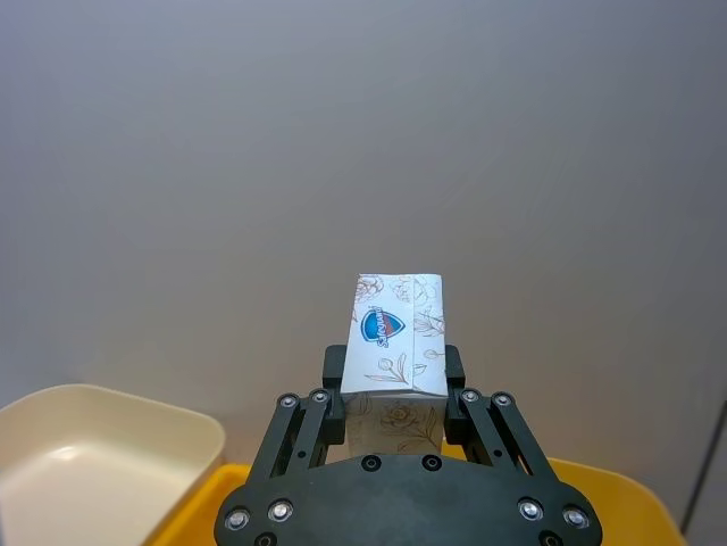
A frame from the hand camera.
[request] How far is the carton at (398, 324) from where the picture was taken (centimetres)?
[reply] ~16.3 centimetres
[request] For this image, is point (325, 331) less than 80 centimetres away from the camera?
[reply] yes
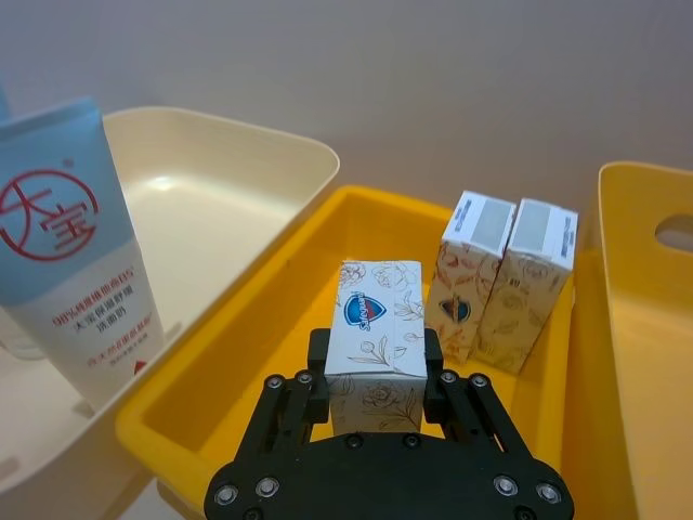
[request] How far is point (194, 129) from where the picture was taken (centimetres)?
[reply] ~43.2 centimetres
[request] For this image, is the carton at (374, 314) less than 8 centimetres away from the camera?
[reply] no
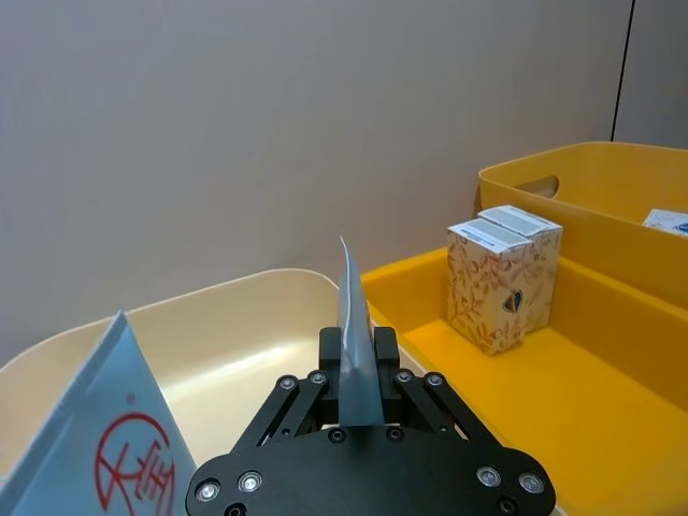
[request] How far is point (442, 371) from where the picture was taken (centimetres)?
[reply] ~34.7 centimetres
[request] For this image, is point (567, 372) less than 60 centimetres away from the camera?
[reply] yes
